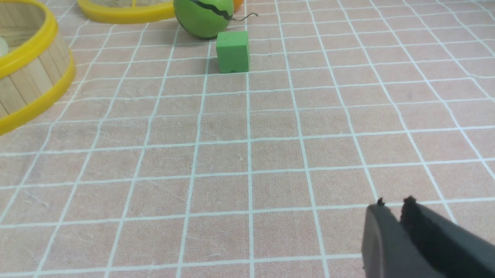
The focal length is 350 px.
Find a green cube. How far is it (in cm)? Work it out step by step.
Location: (232, 41)
Opposite edges: (231, 31), (233, 72)
Apparent size = √((233 - 231)² + (72 - 31)²) = 41 px
Physical size ≈ 4.7 cm
Depth = focal length · physical size / apparent size = 350 · 4.7 / 41 = 40.1 cm
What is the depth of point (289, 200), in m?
0.28
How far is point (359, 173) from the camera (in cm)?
30.1
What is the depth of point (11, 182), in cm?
31.1
